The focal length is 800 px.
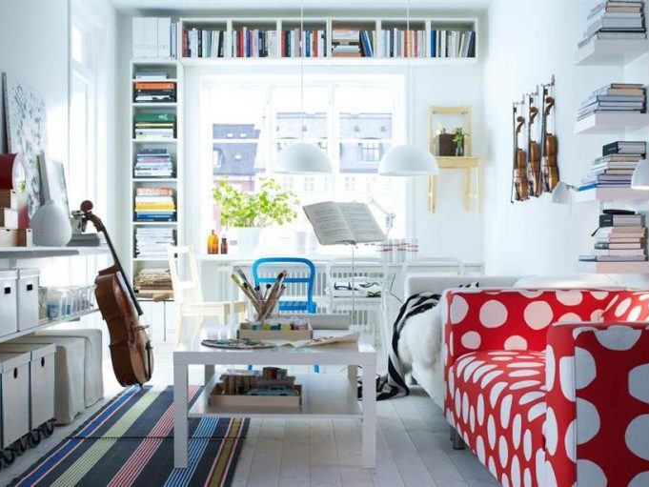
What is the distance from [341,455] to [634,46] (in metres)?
2.06

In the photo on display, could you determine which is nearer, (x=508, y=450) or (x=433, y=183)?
(x=508, y=450)

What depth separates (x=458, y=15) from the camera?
271 inches

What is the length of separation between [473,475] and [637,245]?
4.04 ft

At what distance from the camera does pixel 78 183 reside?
6.07 meters

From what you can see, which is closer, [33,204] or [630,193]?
[630,193]

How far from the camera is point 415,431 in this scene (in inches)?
140

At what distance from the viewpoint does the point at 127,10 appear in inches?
265

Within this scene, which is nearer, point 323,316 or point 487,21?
point 323,316

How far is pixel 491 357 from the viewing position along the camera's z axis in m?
2.91

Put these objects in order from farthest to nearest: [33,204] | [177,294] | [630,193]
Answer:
[177,294] > [33,204] > [630,193]

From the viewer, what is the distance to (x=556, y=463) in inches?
72.7

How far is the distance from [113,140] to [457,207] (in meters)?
2.95

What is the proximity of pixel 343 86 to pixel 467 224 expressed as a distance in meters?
1.63

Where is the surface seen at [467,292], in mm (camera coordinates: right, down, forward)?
(565, 192, 3189)

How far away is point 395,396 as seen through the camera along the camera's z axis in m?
4.33

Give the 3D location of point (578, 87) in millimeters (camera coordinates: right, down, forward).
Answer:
(1394, -860, 4445)

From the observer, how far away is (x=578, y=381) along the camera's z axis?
1.79 meters

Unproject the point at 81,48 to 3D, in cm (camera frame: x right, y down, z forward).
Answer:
(-190, -153, 627)

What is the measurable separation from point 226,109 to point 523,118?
279 cm

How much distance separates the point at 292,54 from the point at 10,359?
431 cm

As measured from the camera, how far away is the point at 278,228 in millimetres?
6971

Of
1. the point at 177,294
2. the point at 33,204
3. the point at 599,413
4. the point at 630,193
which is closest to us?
the point at 599,413
